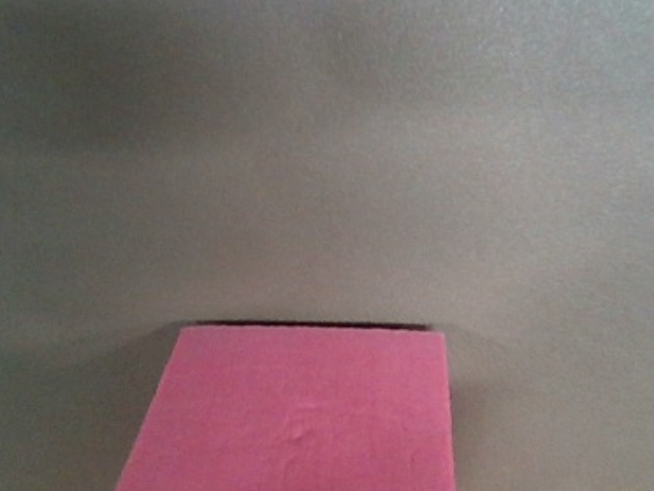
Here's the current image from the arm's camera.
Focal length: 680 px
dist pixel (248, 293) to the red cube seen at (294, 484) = 0.054 meters
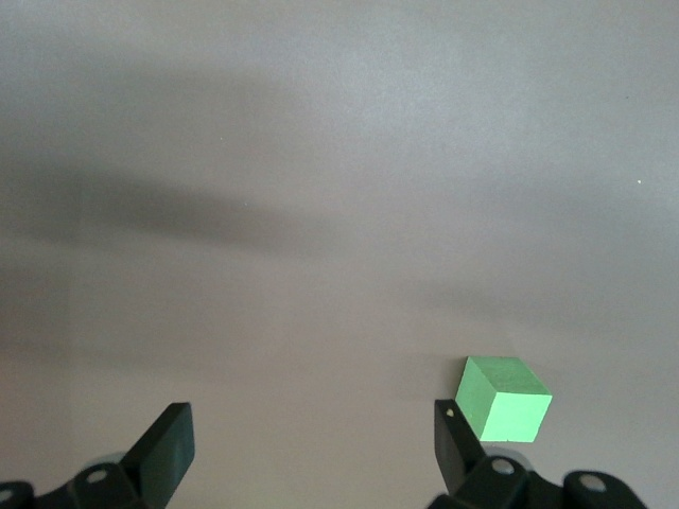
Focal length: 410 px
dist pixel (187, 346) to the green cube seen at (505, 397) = 0.300 meters
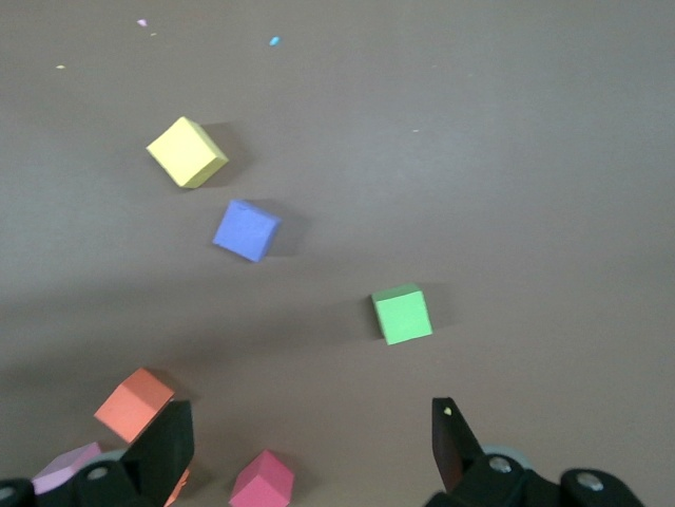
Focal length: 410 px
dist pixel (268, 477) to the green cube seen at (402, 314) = 0.295 meters
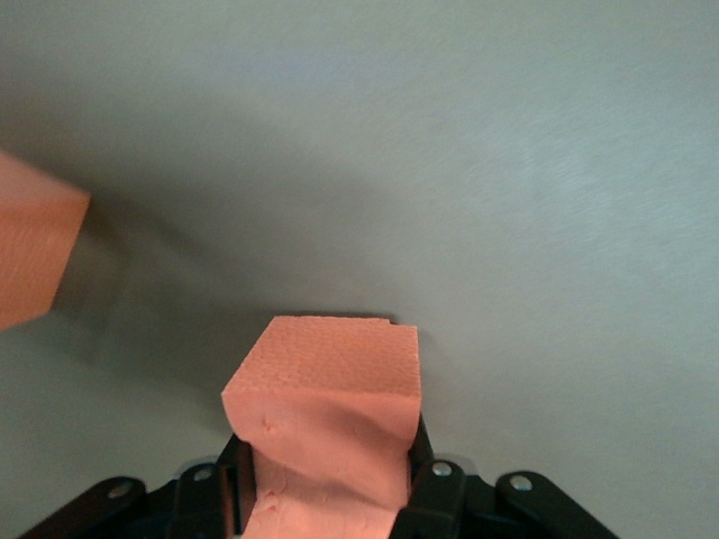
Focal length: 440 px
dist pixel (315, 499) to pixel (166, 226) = 0.123 meters
